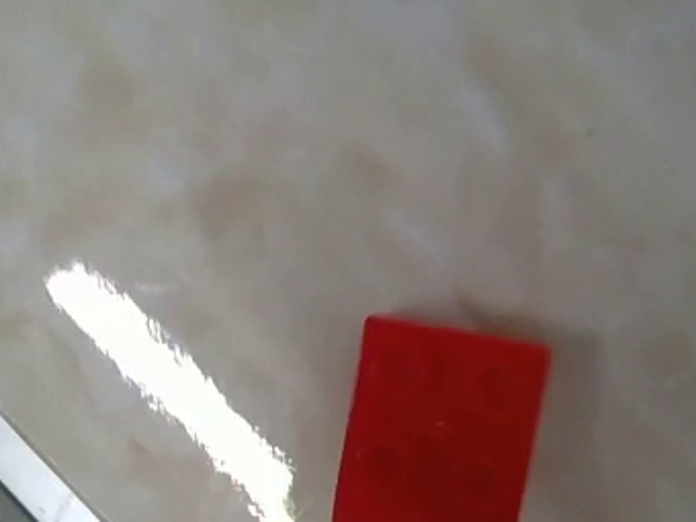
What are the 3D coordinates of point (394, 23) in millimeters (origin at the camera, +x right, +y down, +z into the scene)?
(9, -44, 156)

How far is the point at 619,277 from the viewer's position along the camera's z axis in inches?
5.73

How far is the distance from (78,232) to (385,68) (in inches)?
2.74

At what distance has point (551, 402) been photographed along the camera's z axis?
14.7 cm

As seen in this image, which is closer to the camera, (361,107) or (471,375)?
(471,375)

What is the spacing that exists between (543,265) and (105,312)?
87mm

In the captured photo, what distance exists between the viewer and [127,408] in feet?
0.537

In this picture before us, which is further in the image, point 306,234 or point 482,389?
point 306,234

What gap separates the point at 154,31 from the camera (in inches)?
6.51

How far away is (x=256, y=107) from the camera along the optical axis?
0.161 metres

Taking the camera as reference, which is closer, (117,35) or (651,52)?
(651,52)

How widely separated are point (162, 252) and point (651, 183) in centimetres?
9.5

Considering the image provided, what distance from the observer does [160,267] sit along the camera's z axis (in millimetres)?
163

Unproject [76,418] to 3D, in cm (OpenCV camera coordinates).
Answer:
(-5.5, 3.2, 16.6)

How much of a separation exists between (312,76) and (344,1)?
0.015 metres

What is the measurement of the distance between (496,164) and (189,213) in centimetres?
6.1

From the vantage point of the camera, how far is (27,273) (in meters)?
0.169

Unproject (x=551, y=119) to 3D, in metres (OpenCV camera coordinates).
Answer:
(0.038, -0.026, 0.149)

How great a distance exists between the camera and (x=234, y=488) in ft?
0.520

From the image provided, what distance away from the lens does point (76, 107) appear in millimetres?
168

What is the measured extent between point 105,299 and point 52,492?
0.043 m
